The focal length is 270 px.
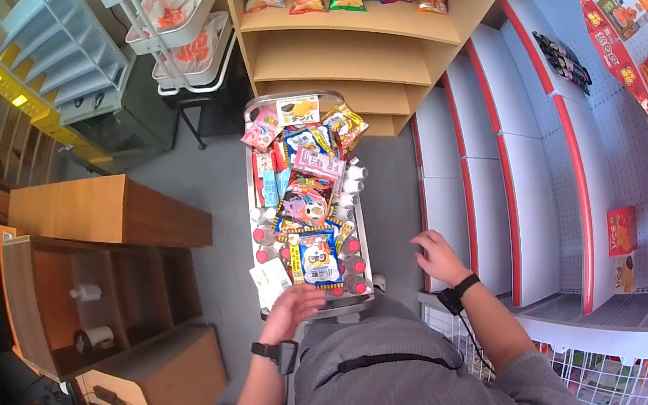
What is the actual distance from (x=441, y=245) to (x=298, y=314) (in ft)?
1.20

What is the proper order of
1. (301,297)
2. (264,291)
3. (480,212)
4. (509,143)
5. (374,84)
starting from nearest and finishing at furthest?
(301,297)
(264,291)
(509,143)
(480,212)
(374,84)

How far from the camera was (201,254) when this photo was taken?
1500mm

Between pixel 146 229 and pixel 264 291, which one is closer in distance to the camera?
pixel 264 291

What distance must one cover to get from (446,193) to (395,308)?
0.73 meters

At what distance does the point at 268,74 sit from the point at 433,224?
3.759ft

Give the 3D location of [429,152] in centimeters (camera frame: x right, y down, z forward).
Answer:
(61.2, -28.6, 143.7)

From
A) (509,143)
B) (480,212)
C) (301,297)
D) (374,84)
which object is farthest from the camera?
(374,84)

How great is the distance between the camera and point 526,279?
0.74 metres

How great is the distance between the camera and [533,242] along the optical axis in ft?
2.48

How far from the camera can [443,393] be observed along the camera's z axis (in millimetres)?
242

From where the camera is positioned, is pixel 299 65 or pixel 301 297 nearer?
pixel 301 297

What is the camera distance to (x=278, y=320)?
0.47 meters

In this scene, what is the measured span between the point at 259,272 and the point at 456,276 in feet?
1.61

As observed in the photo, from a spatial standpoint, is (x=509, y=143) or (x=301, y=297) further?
(x=509, y=143)

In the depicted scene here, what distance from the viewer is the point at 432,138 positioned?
1414 mm

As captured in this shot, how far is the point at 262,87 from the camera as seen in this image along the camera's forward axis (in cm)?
132.7

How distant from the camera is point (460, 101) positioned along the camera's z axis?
1.18 meters

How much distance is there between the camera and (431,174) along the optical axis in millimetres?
1405

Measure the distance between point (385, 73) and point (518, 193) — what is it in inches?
33.02

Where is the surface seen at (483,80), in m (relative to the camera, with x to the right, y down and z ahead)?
(0.695, -0.523, 0.910)

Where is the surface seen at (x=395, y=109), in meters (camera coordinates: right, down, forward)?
(0.410, -0.529, 1.410)

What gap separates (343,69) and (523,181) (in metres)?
0.96
